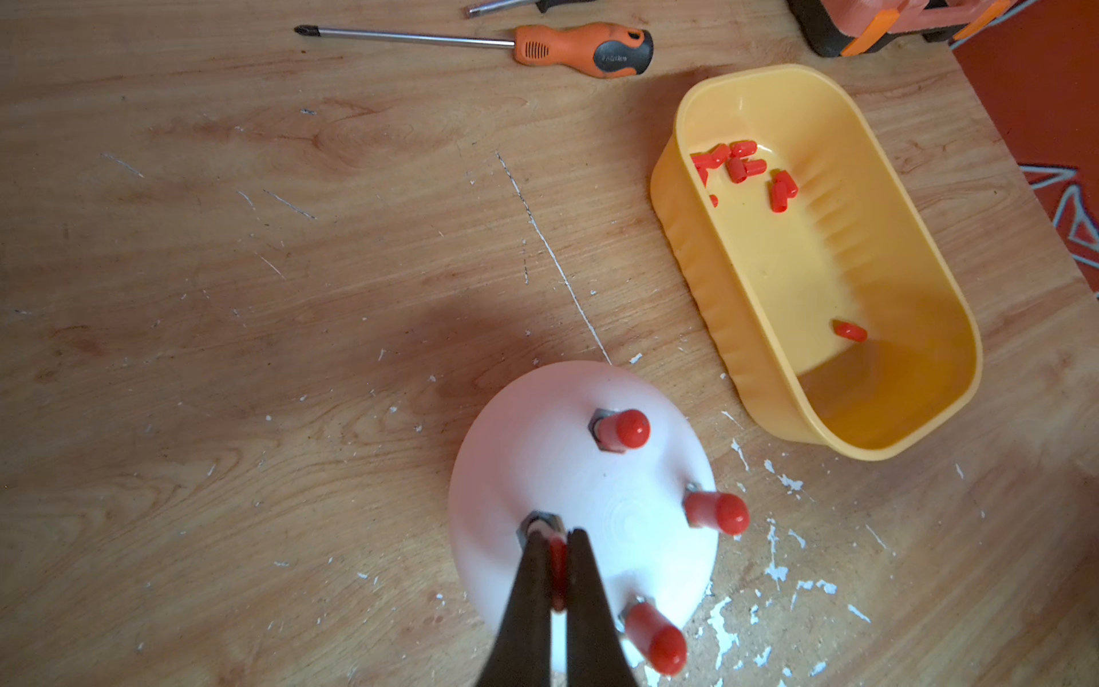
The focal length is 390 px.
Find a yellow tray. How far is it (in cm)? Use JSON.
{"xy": [841, 259], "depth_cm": 31.9}
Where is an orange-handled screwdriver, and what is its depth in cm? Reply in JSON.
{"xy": [608, 51], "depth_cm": 29.4}
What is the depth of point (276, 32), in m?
0.262
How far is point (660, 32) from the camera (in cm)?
34.9
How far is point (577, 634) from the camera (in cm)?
6.5
